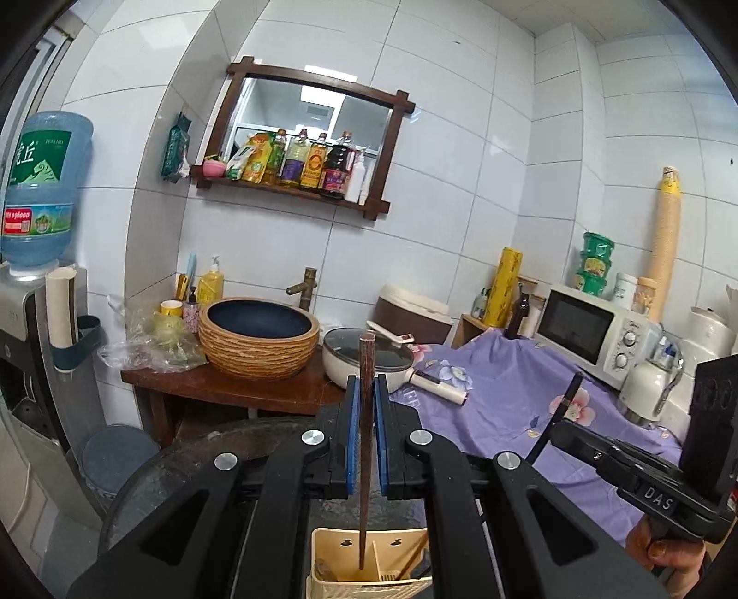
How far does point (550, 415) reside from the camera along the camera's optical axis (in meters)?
0.71

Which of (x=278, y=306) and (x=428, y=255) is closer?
(x=278, y=306)

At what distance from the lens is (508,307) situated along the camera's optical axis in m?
1.15

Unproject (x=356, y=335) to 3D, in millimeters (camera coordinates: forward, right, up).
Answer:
(924, -40, -82)

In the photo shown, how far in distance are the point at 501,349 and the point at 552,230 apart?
0.60 metres

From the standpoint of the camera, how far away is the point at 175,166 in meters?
0.60

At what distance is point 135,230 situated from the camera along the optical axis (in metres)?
0.55

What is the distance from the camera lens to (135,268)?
597 mm

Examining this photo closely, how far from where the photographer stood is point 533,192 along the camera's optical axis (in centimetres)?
114.9

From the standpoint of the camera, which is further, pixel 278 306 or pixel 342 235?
pixel 342 235

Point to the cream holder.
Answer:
[369,570]

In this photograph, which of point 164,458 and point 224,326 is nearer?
point 164,458

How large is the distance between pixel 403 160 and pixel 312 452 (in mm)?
1184

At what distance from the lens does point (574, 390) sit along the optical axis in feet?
0.47

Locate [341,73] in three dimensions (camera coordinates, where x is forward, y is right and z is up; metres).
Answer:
(0.859, -0.114, 0.980)

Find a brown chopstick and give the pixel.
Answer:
[366,442]

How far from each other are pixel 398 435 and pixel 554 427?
0.13 m

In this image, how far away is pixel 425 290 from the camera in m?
1.25

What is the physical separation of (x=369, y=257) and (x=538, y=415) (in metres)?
0.87
